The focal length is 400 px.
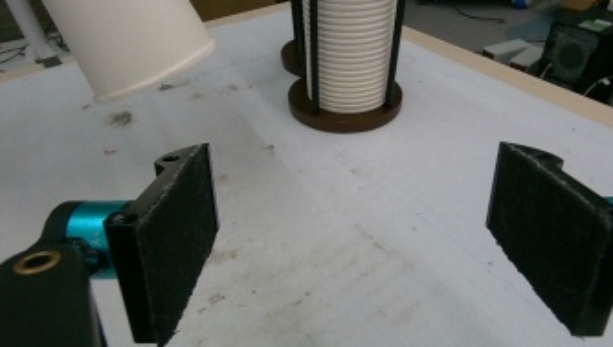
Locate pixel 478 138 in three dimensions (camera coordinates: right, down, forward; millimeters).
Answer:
(143, -29, 328)

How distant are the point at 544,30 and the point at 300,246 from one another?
2.471 metres

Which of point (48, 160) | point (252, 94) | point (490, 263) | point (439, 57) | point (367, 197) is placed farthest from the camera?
point (439, 57)

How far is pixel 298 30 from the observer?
1.262 ft

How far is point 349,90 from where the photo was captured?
13.09 inches

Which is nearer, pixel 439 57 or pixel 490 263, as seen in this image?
pixel 490 263

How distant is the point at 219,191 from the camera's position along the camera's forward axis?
294mm

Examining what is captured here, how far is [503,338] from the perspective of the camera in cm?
19.3

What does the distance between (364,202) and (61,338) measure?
0.234 m

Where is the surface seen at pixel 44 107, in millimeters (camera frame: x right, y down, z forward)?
(-262, -66, 412)

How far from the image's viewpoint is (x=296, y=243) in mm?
252

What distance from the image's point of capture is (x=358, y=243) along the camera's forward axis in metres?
0.249

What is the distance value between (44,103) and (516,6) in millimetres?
2775

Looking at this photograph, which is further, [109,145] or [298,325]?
[109,145]

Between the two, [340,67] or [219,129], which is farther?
[219,129]

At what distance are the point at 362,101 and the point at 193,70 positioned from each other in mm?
218

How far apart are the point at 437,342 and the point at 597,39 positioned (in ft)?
4.664

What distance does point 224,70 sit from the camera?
0.455m

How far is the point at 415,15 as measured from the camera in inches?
96.70

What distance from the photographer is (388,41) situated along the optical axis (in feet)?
1.054

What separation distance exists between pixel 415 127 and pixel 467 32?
7.074ft

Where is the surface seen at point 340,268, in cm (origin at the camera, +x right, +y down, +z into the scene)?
(2.0, 5.7, 23.4)

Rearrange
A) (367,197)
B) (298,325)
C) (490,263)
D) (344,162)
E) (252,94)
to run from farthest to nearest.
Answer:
(252,94)
(344,162)
(367,197)
(490,263)
(298,325)
